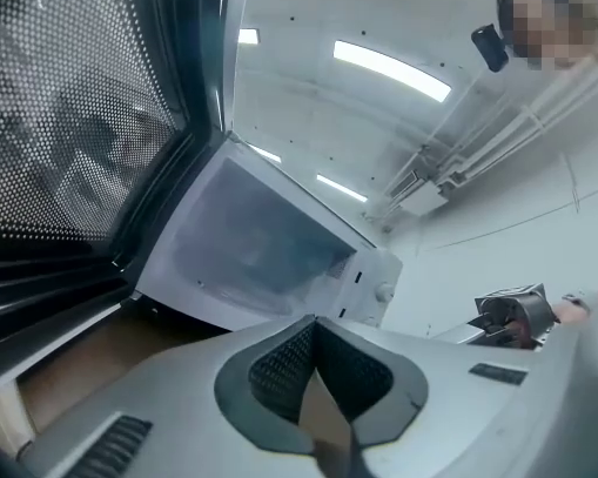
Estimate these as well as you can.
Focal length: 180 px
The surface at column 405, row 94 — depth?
165 cm
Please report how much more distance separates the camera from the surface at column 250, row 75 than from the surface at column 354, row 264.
210 cm
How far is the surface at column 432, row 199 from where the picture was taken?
243 cm
